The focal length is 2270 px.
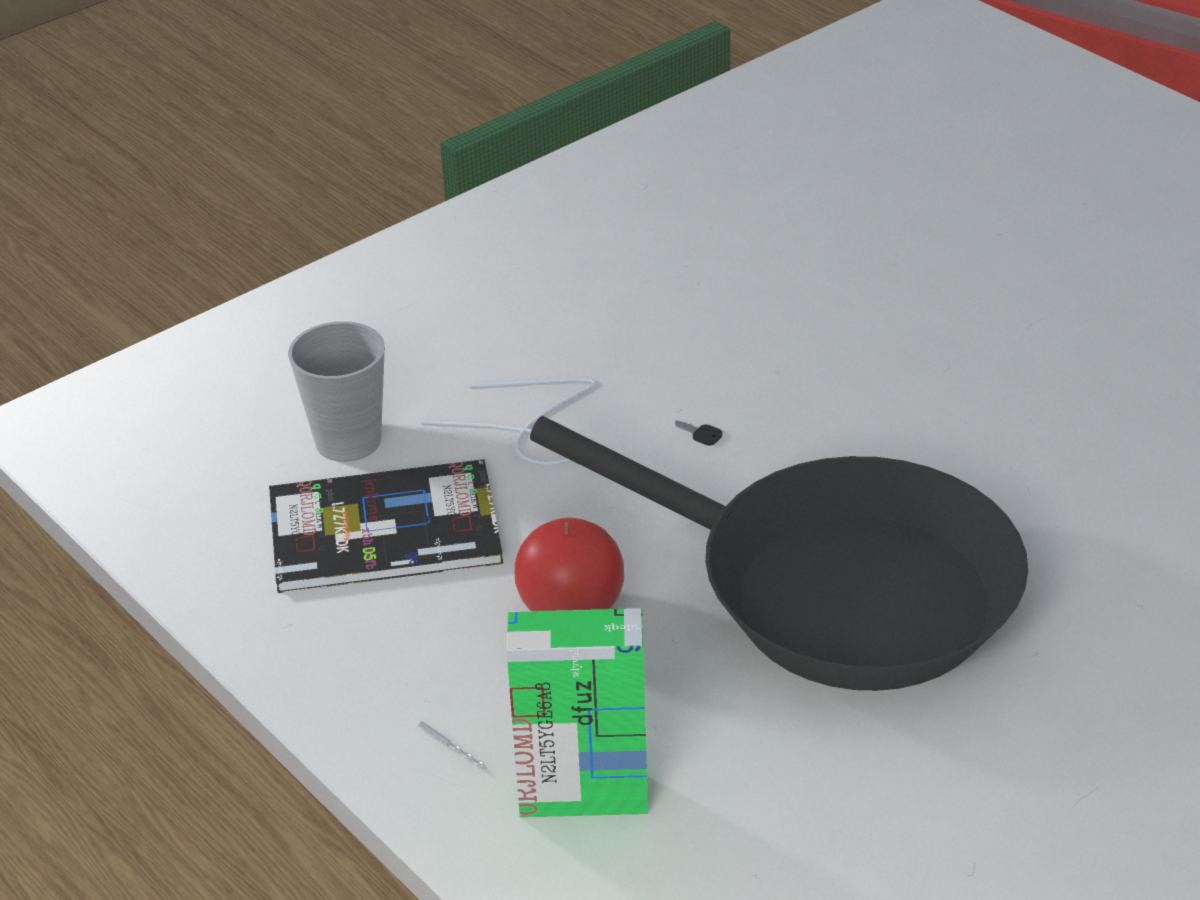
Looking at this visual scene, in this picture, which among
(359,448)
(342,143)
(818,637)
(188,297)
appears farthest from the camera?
(342,143)

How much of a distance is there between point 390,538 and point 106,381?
1.152ft

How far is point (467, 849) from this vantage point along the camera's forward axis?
5.066 ft

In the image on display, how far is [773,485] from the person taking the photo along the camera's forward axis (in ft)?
5.822

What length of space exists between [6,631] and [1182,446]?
1792mm

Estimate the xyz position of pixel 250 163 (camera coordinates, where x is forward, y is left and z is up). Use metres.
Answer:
(4.012, 0.618, 0.506)

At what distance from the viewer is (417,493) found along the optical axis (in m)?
1.825

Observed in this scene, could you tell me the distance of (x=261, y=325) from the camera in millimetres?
2032

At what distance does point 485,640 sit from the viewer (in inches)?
67.10

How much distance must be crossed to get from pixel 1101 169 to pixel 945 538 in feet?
1.911

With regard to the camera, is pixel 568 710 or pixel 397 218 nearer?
pixel 568 710

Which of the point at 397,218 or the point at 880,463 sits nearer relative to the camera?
the point at 880,463

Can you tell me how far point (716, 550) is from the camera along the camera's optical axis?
1.719 metres

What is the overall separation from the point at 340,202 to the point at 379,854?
2453 mm

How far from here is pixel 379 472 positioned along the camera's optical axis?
6.062 feet

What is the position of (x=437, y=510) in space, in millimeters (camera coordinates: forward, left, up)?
(1808, 129, -48)

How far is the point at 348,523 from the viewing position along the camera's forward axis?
179.9cm
